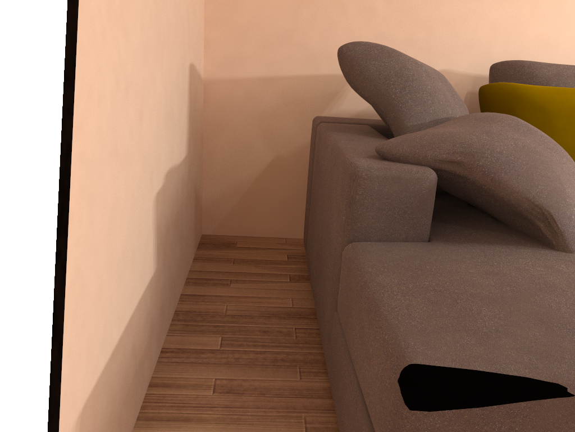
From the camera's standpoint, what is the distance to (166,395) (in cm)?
157

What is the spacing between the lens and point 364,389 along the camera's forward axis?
43.3 inches

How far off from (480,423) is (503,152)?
0.83 meters

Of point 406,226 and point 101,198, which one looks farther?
point 406,226

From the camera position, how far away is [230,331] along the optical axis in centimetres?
196

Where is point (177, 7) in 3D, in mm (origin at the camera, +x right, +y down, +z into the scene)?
(-401, -763, 1820)

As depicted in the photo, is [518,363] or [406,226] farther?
[406,226]

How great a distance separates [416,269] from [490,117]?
0.78 meters

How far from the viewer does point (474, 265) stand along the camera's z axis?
1242mm

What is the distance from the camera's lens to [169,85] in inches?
68.0

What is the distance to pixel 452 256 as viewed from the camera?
4.31 feet

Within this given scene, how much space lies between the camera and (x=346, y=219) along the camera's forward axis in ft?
4.77

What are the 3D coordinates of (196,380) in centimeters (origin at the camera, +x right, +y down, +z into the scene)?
(-30, 54, 165)

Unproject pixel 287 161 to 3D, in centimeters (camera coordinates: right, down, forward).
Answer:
(0, -31, 285)

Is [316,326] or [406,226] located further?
[316,326]

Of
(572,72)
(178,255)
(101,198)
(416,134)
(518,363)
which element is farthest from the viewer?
(572,72)

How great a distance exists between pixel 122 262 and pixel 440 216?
40.4 inches

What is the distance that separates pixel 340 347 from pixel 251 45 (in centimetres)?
181

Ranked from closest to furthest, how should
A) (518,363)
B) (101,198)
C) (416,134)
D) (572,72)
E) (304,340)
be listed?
(518,363) < (101,198) < (416,134) < (304,340) < (572,72)

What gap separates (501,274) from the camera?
1.19 meters

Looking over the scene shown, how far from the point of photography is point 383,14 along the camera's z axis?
263 cm

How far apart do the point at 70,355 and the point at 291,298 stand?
1.41m

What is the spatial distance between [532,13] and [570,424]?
243 cm
